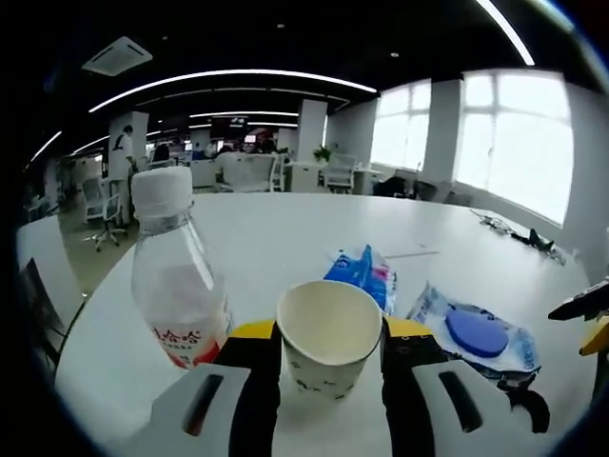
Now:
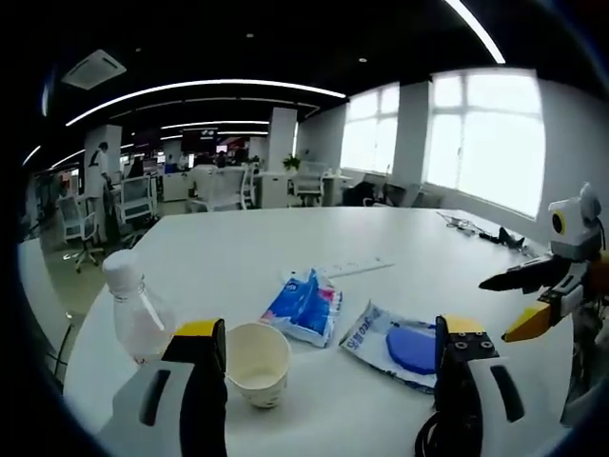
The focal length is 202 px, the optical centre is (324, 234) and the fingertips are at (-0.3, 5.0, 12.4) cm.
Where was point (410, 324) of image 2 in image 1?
[464, 307]
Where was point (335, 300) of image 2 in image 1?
[389, 280]
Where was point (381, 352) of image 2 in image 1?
[442, 333]
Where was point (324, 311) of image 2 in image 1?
[381, 290]
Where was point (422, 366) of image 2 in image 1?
[483, 348]
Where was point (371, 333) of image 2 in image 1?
[431, 314]
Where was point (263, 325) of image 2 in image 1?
[335, 283]
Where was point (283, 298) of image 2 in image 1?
[334, 274]
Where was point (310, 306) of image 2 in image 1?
[367, 282]
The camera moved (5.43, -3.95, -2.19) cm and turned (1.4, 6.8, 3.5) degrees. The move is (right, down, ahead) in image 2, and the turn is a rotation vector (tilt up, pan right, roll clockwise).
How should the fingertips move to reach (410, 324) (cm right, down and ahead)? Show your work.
In image 1: (464, 307)
Lens distortion: too large to triangulate
Estimated depth ≈ 28.3 cm
Right of the camera ≈ 14.0 cm
Down from the camera ≈ 14.4 cm
From the fingertips = (right, down, depth) − fingertips = (14.0, 14.4, 28.3) − (-0.3, 5.0, 12.4) = (14.3, 9.4, 15.9) cm
Between the fingers? no
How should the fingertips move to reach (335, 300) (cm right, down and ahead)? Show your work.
In image 1: (389, 280)
Lens distortion: too large to triangulate
Estimated depth ≈ 34.8 cm
Right of the camera ≈ 2.0 cm
Down from the camera ≈ 11.7 cm
From the fingertips = (right, down, depth) − fingertips = (2.0, 11.7, 34.8) − (-0.3, 5.0, 12.4) = (2.3, 6.7, 22.4) cm
Between the fingers? no
